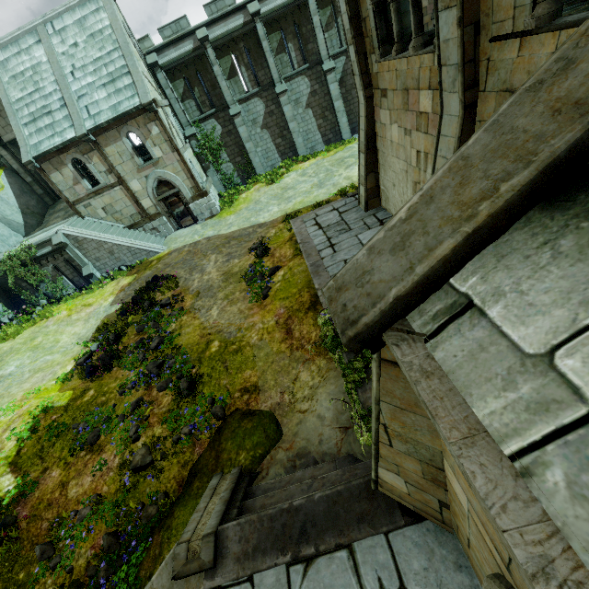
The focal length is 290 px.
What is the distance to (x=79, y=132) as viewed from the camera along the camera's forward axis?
17219 mm

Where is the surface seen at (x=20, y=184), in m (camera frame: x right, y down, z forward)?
(-20.58, -8.27, 22.14)

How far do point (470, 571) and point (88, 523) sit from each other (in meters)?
7.96

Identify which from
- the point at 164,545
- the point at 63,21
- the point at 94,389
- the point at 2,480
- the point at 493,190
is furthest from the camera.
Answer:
the point at 63,21

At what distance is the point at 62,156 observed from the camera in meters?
18.2

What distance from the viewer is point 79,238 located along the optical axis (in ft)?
61.1

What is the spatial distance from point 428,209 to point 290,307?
836cm

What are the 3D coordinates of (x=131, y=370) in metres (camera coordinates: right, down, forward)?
(-6.05, 2.81, 10.90)

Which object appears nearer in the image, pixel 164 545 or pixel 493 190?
pixel 493 190

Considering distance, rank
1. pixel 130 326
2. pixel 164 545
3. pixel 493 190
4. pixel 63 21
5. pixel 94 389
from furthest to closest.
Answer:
pixel 63 21, pixel 130 326, pixel 94 389, pixel 164 545, pixel 493 190

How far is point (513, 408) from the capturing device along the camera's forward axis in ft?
3.78

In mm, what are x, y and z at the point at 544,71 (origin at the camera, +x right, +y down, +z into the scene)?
(1312, -1172, 1547)

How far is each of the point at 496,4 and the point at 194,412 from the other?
10245mm

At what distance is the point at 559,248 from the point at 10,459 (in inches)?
520

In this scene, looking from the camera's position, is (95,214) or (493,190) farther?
(95,214)

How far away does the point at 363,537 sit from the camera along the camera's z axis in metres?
4.12

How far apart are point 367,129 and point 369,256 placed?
9.39 metres

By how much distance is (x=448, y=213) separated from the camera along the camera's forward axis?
158 cm

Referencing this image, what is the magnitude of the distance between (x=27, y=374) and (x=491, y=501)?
17505 mm

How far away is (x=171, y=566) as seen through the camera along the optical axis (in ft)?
15.4

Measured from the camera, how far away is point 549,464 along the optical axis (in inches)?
39.5

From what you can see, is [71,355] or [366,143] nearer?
[366,143]

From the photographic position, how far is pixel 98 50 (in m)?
17.4
